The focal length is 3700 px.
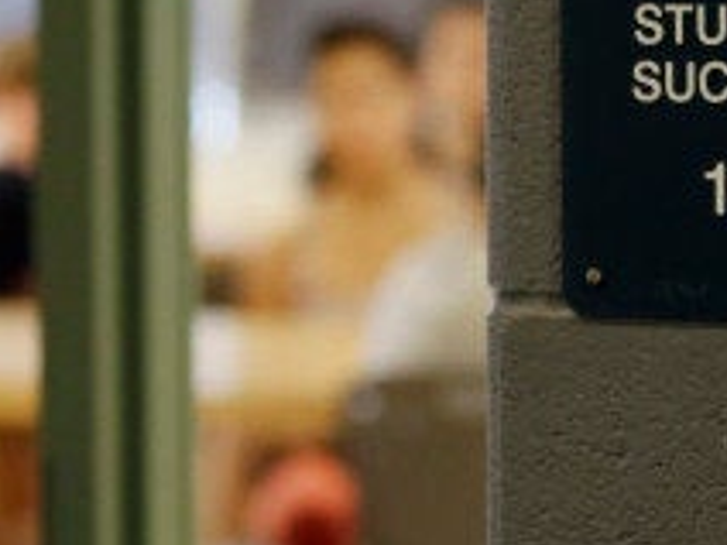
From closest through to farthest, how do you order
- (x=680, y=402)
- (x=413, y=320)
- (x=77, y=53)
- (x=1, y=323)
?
(x=680, y=402)
(x=77, y=53)
(x=413, y=320)
(x=1, y=323)

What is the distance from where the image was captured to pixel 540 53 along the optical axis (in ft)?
6.92

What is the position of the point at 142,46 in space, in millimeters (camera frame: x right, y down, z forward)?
(-182, -187, 3049)

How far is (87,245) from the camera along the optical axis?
120 inches

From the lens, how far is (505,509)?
212 centimetres

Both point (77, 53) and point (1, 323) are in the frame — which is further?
point (1, 323)

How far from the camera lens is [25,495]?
5.96 metres

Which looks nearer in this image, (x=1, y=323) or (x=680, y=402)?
(x=680, y=402)

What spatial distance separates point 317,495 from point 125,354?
2127mm

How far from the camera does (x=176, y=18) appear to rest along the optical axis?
122 inches

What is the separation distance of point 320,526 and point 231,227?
44cm

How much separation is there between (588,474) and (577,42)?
244 mm

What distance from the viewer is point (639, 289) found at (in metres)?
2.10

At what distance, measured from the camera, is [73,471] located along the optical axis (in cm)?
306

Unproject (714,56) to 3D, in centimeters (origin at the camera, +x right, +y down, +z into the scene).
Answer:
(19, -12, 207)

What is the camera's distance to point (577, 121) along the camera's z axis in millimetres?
2097

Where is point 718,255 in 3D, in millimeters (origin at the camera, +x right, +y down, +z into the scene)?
(198, -10, 2085)

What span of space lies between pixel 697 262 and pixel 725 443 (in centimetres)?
10

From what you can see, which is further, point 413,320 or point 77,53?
point 413,320

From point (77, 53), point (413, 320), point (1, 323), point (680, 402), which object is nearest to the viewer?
point (680, 402)

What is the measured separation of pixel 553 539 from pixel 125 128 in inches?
40.3

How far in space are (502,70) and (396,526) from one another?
235 cm

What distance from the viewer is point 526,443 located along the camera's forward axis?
2.12 meters
